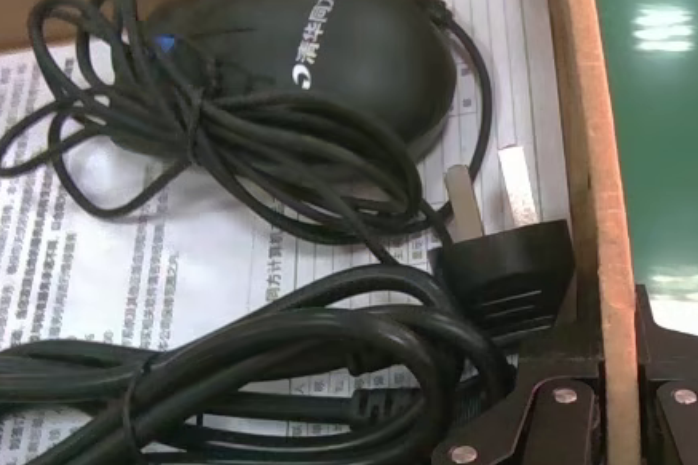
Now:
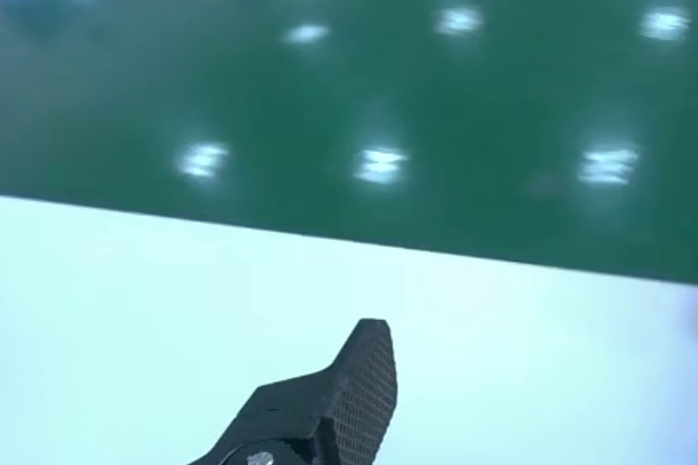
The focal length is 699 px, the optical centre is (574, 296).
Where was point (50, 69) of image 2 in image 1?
out of view
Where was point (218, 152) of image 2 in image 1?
out of view
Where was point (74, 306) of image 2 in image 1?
out of view
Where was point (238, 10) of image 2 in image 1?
out of view
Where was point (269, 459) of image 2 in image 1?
on the gripper
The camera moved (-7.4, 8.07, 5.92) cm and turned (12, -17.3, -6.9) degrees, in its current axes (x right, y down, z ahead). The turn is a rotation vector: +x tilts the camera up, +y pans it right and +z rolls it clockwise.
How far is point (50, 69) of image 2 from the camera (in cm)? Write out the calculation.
Same point in image 1: out of view, so can't triangulate
Depth ≈ 77.8 cm
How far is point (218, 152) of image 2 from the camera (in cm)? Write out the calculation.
Same point in image 1: out of view, so can't triangulate
Depth ≈ 61.2 cm
